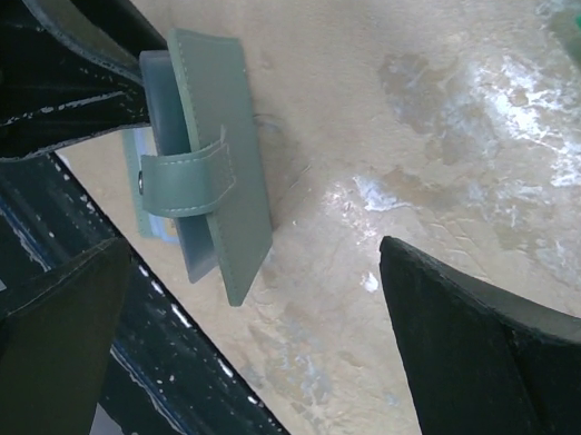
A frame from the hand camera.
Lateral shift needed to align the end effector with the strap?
Left 2.2 cm.

